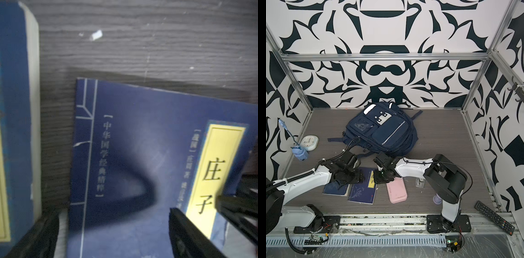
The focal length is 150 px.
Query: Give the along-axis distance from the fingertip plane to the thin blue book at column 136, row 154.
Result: 17 millimetres
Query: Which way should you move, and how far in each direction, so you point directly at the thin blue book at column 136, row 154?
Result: 16 millimetres to the right, 33 millimetres up
